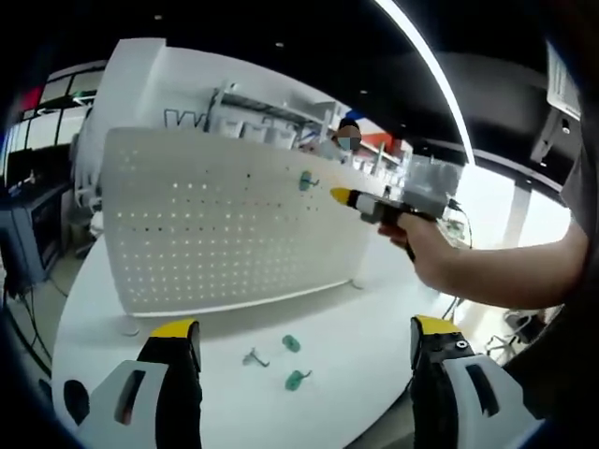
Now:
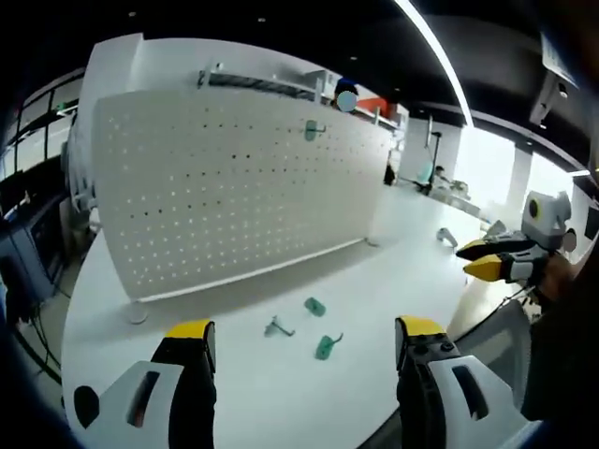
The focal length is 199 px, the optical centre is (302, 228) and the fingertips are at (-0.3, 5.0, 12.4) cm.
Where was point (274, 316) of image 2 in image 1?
[253, 347]
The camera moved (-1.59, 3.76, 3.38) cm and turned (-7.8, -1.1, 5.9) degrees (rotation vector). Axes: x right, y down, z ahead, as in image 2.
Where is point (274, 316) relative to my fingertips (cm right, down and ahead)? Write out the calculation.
Same point in image 1: (253, 347)
Lens distortion: too large to triangulate
Depth by eye ≈ 32.4 cm
Right of the camera ≈ -5.0 cm
Down from the camera ≈ 15.5 cm
Offset = (right, down, depth) - fingertips = (-5.0, 15.5, 32.4) - (-0.3, 5.0, 12.4) = (-4.7, 10.5, 20.0) cm
Would the fingertips close on that exact spot? no
